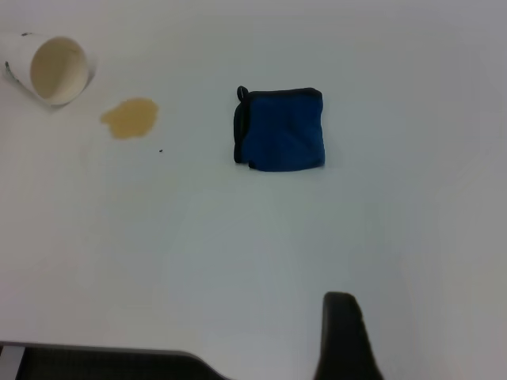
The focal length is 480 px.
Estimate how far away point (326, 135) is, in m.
0.60
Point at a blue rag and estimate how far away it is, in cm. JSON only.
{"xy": [279, 129], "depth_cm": 59.4}
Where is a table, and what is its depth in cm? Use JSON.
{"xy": [238, 253], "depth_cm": 52.7}
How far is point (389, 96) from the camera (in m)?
0.63
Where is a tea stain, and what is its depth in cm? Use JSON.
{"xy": [130, 117], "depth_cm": 64.1}
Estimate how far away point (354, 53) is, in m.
0.67
